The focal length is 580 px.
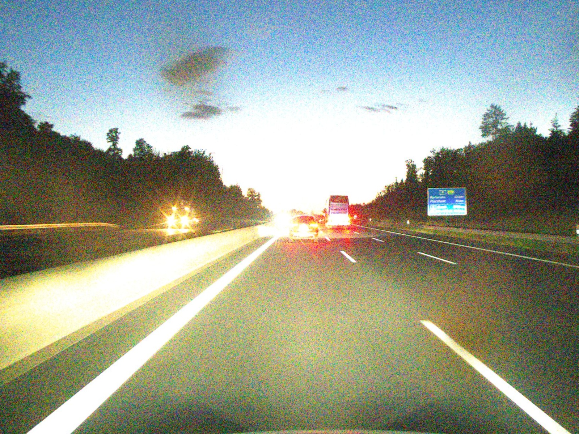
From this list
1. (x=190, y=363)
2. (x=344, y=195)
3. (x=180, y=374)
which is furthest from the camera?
(x=344, y=195)

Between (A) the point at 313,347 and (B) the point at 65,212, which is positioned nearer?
(A) the point at 313,347

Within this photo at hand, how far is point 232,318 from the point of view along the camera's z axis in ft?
29.3

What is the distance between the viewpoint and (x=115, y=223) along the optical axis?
74.8m

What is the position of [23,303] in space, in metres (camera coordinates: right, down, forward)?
(-2.95, 0.92, 6.61)

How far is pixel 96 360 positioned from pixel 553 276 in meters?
13.5

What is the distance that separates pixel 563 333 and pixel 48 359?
652 cm

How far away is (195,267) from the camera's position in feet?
53.6

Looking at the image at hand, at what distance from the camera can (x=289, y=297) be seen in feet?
37.5

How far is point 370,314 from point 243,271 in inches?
295

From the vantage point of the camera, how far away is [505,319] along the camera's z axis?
29.8 feet

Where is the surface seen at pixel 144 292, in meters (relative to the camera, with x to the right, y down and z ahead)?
(-2.69, 1.33, 11.01)

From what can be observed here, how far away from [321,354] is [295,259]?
575 inches

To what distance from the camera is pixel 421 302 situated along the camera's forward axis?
35.5 feet

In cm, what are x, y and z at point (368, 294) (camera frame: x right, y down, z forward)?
(162, 152, 1195)

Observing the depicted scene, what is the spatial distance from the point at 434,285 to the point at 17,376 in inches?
384

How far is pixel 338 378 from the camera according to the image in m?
5.71

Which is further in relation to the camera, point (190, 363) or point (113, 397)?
point (190, 363)

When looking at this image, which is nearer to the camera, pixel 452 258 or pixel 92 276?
pixel 92 276

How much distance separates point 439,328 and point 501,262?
45.7 feet

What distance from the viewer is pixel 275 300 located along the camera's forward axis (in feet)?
36.2

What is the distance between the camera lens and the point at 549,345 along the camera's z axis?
7134mm

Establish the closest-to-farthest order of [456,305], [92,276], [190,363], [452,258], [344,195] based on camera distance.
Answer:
[190,363] → [92,276] → [456,305] → [452,258] → [344,195]
